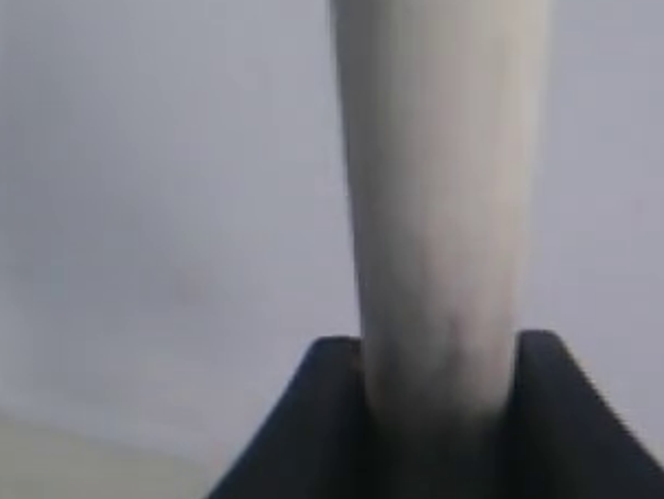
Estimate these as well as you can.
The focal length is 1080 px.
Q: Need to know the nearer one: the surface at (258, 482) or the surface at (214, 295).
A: The surface at (258, 482).
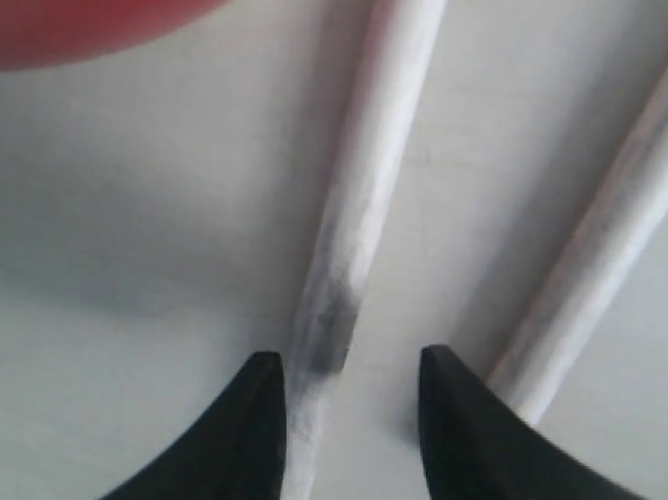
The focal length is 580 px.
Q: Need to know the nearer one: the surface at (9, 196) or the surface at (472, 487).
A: The surface at (472, 487).
